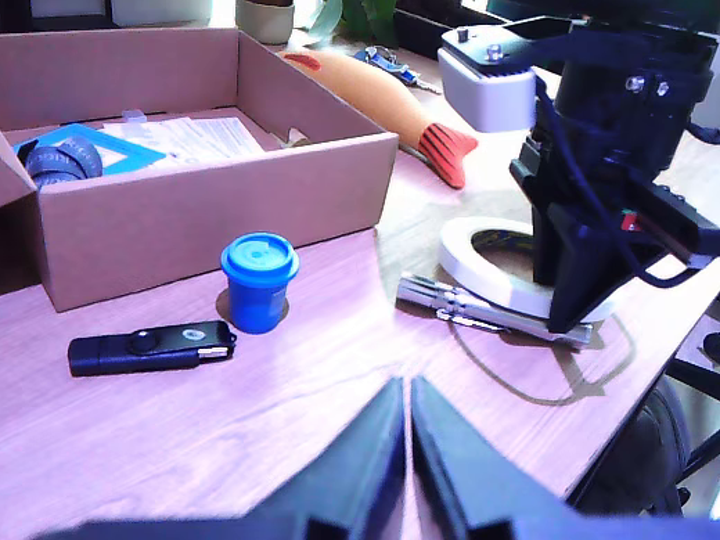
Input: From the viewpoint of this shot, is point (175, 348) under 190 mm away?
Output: No.
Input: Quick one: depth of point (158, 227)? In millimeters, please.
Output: Point (158, 227) sits about 318 mm away.
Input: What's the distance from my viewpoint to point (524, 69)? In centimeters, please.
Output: Somewhere near 26.0 cm.
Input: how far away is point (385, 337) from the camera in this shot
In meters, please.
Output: 0.338 m.
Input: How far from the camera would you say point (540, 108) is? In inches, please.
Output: About 10.8 in.
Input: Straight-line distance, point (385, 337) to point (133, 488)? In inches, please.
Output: About 5.7 in.
